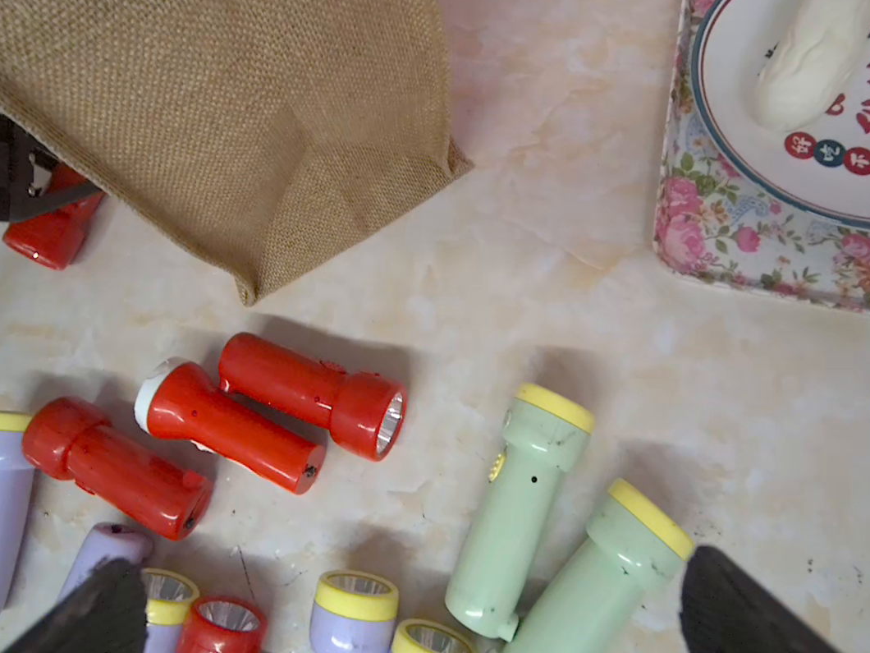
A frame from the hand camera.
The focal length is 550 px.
In a per-half count of items, which half's total, right or left, does the floral tray at (863, 288) not add to? left
Someone directly in front of the camera, looking back at it, wants to face the white radish. Should they turn right or left? left
Should a hand pushing the white radish toward the gripper rest on its left side, camera's view? no
